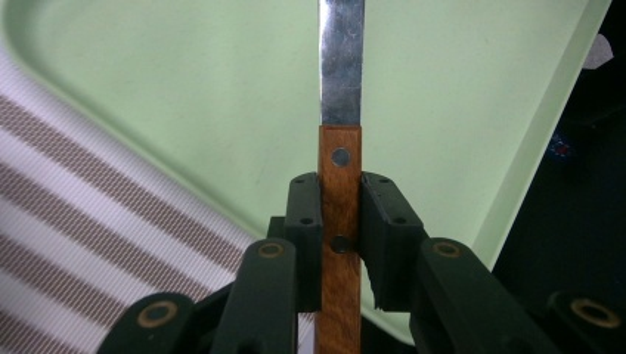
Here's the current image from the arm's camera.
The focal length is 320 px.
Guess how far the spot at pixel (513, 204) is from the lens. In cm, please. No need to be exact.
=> Approximately 19 cm.
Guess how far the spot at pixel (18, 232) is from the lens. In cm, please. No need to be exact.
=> Approximately 13 cm.
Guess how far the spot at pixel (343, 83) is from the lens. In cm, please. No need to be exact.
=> Approximately 9 cm.
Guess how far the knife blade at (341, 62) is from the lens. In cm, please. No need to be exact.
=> Approximately 9 cm.
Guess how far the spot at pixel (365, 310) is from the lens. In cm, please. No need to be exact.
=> Approximately 16 cm.
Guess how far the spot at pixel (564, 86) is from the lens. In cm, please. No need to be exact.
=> Approximately 23 cm.
